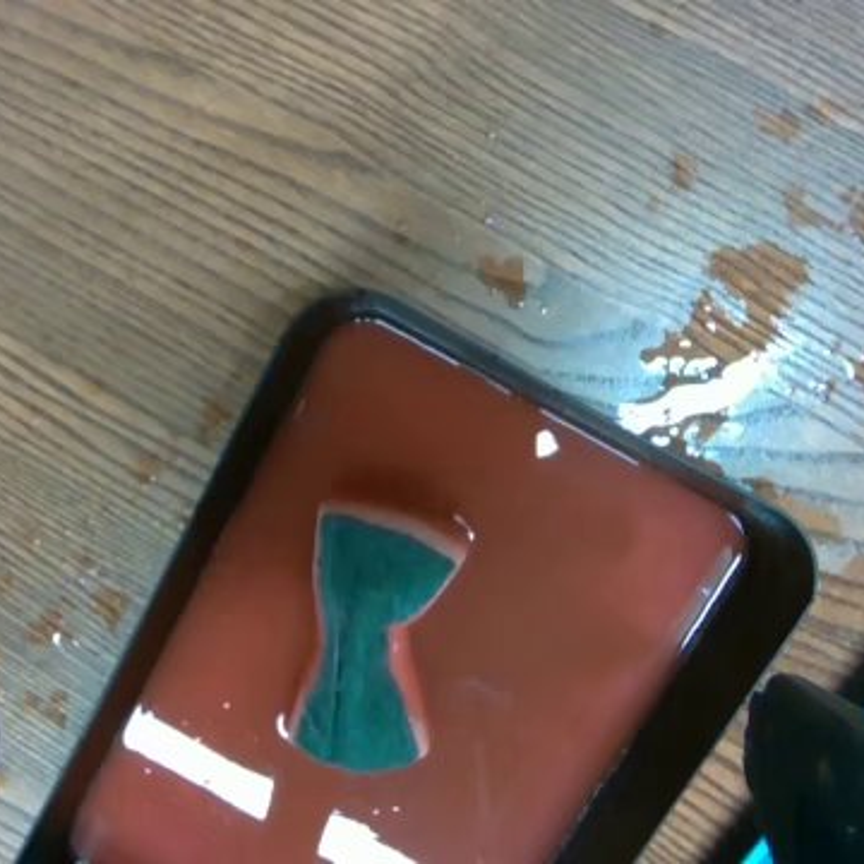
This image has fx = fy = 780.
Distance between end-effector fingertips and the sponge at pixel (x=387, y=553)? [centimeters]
It's 16.8 cm.
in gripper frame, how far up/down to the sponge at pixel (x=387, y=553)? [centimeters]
Move the gripper 8.0 cm down.
